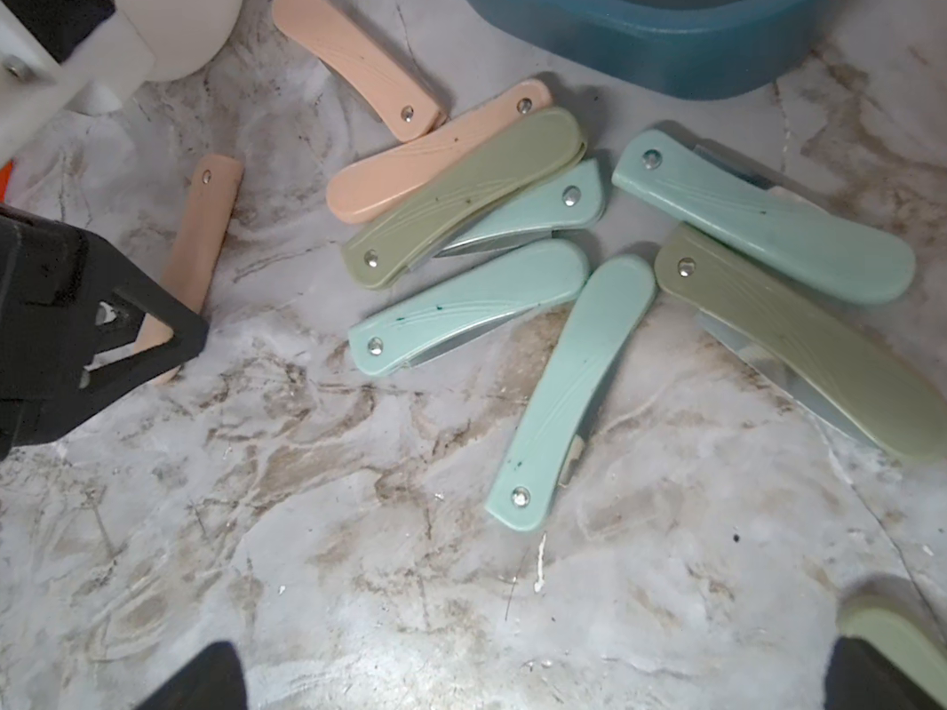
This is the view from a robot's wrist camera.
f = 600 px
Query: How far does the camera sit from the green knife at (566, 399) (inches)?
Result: 8.0 in
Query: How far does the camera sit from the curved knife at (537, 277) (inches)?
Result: 8.3 in
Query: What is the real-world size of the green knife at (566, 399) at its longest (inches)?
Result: 3.8 in
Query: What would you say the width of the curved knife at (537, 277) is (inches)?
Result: 0.9 in
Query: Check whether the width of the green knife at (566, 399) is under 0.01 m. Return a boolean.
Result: false
